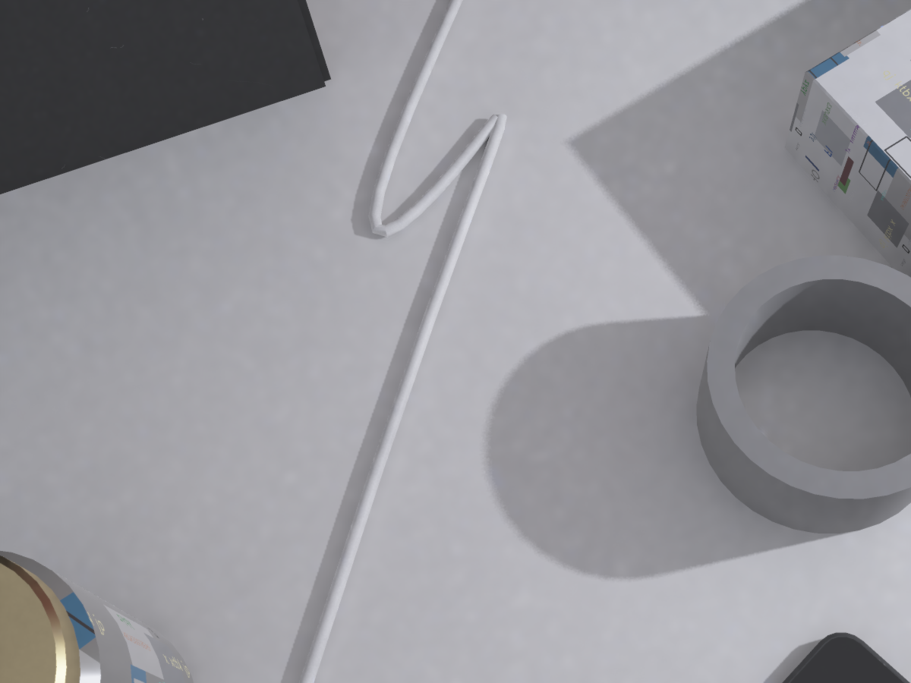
Q1. How far is the surface at (896, 10) away from the surface at (877, 15)? I need it in cm. Reply in plain English.
A1. Going straight from the surface at (896, 10) to the surface at (877, 15) covers 0.9 centimeters.

Q2. Find the depth of the surface at (22, 225). I need it in cm. Reply in plain English.
A2. From where the picture was taken, the surface at (22, 225) is about 56.8 centimeters away.

Q3. Which is farther away in this picture, the surface at (896, 10) or the surface at (133, 659)? Reply in plain English.
A3. Between the surface at (896, 10) and the surface at (133, 659), the one lying at greater depth is the surface at (896, 10).

Q4. Tell me whether the surface at (477, 599) is closer to the camera than the surface at (877, 15). (yes/no)
A4. yes

Q5. Depth of the surface at (888, 612) from the viewer? I need it in cm. Reply in plain English.
A5. Measured from the camera, the surface at (888, 612) is 46.2 centimeters away.

Q6. Can you estimate how far the surface at (22, 225) is from the surface at (133, 659)? I need it in cm. Reply in plain English.
A6. Measured in 3D, the distance from the surface at (133, 659) to the surface at (22, 225) is 24.6 centimeters.

Q7. From this vantage point, how far off is the surface at (153, 67)? I need it in cm. Reply in plain English.
A7. By my estimate, the surface at (153, 67) is 53.3 centimeters from the camera.

